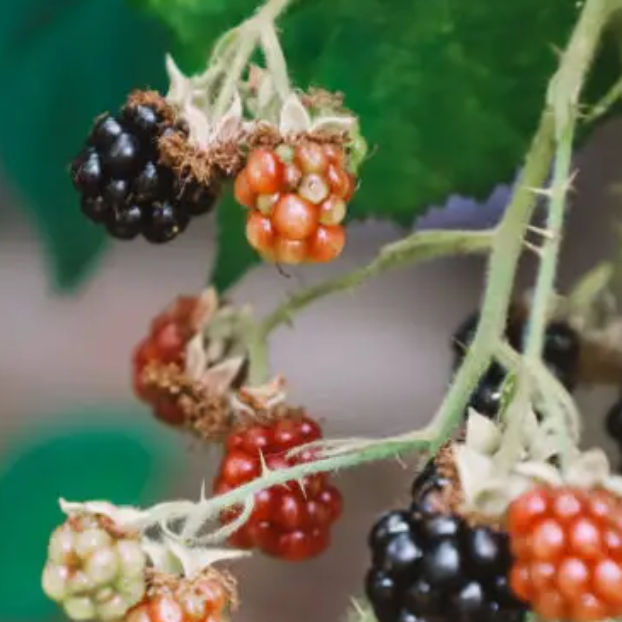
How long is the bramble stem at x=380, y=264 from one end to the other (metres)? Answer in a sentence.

In real life, the bramble stem at x=380, y=264 is about 0.028 metres long.

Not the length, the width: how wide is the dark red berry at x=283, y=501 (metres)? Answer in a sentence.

The real width of the dark red berry at x=283, y=501 is roughly 0.016 metres.

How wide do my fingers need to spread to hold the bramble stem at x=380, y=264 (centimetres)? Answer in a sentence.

The span of the bramble stem at x=380, y=264 from edge to edge is 0.2 centimetres.

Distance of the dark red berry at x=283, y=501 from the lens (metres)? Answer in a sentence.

Seen from the camera, the dark red berry at x=283, y=501 lies at a depth of 0.252 metres.

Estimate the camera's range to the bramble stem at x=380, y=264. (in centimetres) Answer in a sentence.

The bramble stem at x=380, y=264 has a depth from the camera of 24.6 centimetres.

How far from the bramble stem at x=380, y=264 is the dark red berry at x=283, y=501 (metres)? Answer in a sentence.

The straight-line distance between the dark red berry at x=283, y=501 and the bramble stem at x=380, y=264 is 0.030 metres.

